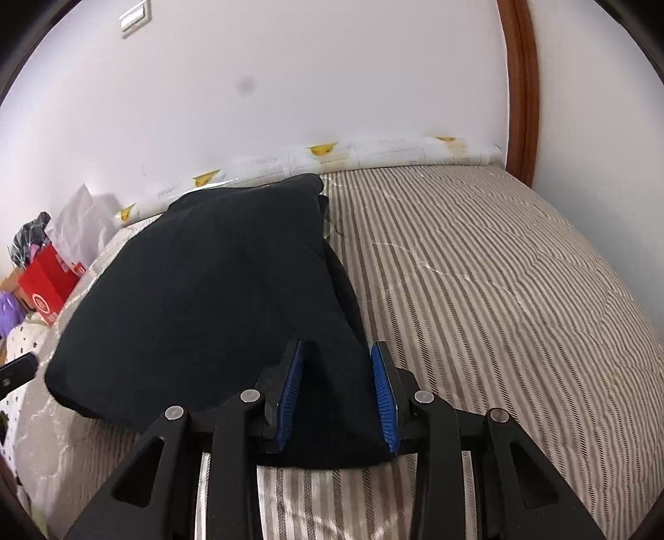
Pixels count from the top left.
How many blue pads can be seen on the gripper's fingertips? Two
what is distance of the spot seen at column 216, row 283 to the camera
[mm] 151 mm
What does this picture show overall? A black gripper with blue pads reaches toward a dark cloth item on a striped bed-like surface, with white walls behind and bags off to the left.
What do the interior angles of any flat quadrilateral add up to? They add up to 360 degrees.
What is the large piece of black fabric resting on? It is resting on a striped, bed-like surface.
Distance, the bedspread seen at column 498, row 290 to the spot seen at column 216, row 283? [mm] 218 mm
